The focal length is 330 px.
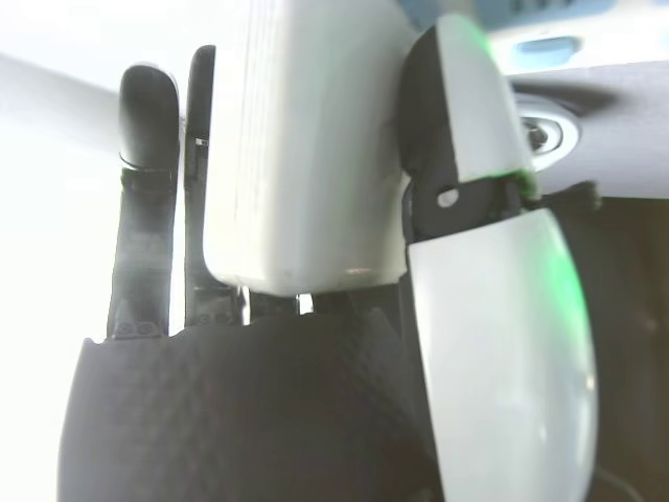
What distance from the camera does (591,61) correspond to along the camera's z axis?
105 millimetres

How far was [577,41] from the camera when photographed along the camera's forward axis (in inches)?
3.76

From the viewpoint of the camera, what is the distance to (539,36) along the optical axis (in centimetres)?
9.5

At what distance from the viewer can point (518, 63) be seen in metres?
0.109
